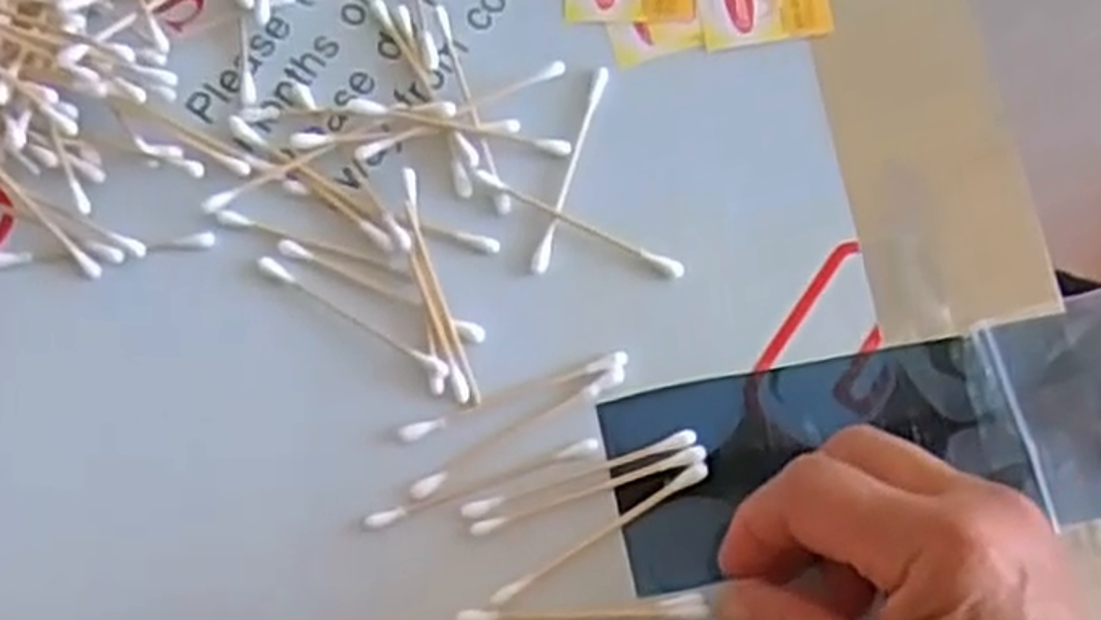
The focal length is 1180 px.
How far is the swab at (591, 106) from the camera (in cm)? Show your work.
Opposite edges: (604, 67), (535, 274)
True span ≈ 7.0 cm
Apparent span = √((604 − 535)² + (274 − 67)²) = 218 px
Depth = focal length × true span / apparent span = 1180 × 7.0 / 218 = 37.9 cm
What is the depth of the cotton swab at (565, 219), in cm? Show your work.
Opposite edges: (473, 176), (682, 274)
True span ≈ 7.4 cm
Apparent span = √((682 − 473)² + (274 − 176)²) = 231 px
Depth = focal length × true span / apparent span = 1180 × 7.4 / 231 = 37.8 cm
